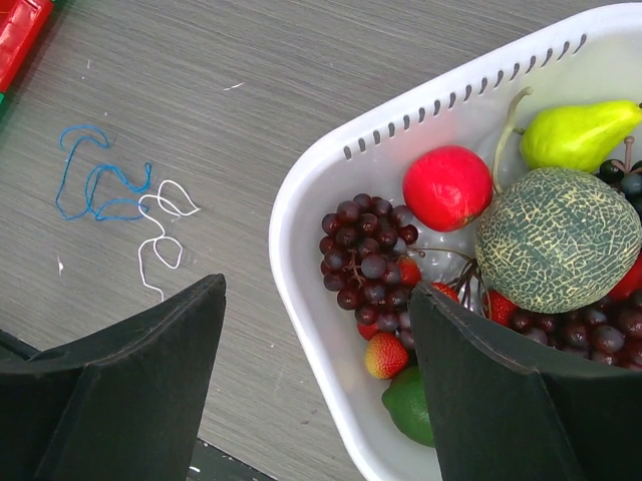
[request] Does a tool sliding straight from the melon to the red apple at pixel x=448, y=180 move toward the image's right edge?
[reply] no
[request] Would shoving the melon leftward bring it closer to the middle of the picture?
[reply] yes
